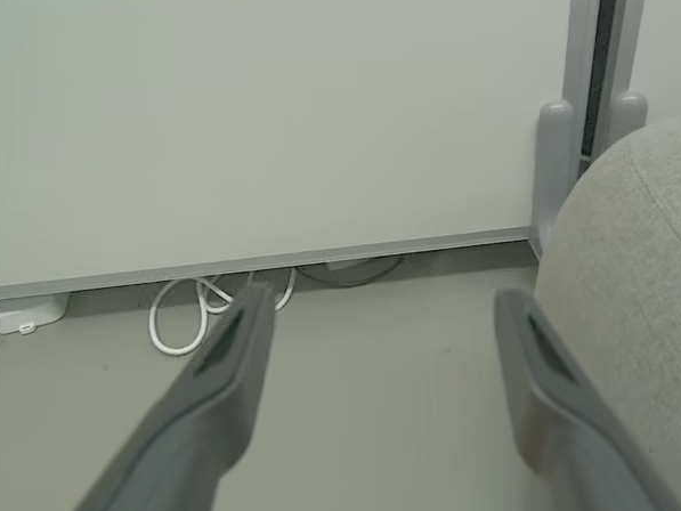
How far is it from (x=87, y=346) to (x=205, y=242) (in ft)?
0.712

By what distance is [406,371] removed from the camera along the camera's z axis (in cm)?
63.6

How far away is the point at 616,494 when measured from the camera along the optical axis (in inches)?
2.43

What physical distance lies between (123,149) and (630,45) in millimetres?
553

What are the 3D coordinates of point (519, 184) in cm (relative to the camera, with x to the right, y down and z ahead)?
(21.4, -8.6, 65.6)

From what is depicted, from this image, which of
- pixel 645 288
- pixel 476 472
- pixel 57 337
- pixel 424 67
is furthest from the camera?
pixel 57 337

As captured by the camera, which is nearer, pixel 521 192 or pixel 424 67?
pixel 424 67

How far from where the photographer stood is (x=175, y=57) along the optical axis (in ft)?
1.894

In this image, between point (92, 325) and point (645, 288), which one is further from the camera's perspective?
point (92, 325)

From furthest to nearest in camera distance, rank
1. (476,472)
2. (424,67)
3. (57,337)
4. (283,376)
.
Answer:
1. (57,337)
2. (283,376)
3. (424,67)
4. (476,472)

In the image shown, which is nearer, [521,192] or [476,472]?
[476,472]

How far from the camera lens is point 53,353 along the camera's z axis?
754mm

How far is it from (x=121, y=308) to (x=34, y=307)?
0.370 feet

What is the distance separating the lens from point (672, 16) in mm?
540

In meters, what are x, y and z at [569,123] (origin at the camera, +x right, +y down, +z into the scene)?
(0.254, -0.147, 0.603)

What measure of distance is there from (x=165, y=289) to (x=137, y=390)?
185 millimetres

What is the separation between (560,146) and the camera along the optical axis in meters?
0.620

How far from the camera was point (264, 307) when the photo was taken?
0.328ft

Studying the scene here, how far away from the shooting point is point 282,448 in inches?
22.77

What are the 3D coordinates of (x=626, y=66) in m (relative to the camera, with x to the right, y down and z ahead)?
(0.304, -0.201, 0.572)

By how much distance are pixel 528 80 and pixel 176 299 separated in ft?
1.783

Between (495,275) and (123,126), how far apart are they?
487 millimetres

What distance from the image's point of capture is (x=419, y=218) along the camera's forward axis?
68.7cm
